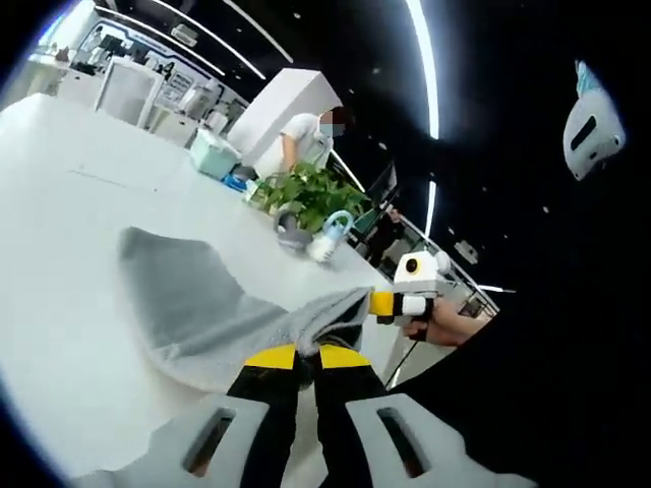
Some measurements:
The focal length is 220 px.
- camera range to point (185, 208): 0.4 m
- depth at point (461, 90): 1.4 m
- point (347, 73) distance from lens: 2.5 m
